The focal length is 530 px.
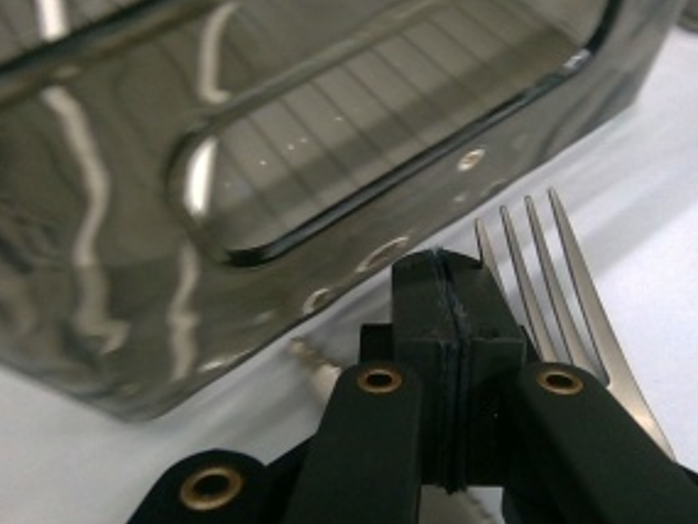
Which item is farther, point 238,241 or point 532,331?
point 532,331

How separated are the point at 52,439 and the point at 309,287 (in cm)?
6.3

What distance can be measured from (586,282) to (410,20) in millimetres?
75

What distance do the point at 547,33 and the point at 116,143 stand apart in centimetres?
7.3

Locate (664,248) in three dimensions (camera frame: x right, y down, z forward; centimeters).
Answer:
(7.4, -0.3, 11.9)

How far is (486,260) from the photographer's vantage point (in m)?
0.12

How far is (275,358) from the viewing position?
11.7cm

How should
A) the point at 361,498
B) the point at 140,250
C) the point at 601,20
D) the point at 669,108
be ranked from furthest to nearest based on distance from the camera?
the point at 669,108 → the point at 601,20 → the point at 140,250 → the point at 361,498

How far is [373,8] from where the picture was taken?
0.07 m

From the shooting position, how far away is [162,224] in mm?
72

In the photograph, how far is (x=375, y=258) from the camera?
11.5 centimetres

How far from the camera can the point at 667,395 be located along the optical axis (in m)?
0.10

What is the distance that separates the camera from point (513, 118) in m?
0.10

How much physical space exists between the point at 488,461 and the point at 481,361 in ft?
0.05

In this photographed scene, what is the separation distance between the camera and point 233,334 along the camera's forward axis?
10.4 cm

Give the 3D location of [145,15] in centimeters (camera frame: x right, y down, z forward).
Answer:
(-1.9, -2.4, 5.2)

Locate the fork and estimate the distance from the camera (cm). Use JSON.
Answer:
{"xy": [557, 290], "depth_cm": 11.7}

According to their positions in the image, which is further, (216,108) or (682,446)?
(682,446)
